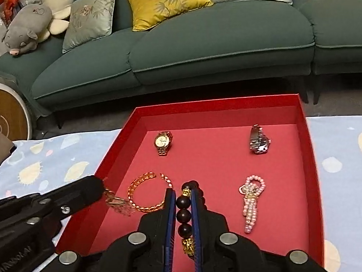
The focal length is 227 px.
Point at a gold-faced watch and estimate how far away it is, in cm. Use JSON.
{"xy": [163, 142], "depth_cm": 31.2}
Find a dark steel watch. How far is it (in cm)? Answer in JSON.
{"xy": [258, 139], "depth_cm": 26.6}
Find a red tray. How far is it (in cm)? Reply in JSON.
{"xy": [294, 166], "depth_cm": 23.7}
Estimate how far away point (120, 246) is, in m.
0.071
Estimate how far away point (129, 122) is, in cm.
32.2
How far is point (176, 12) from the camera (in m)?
0.991
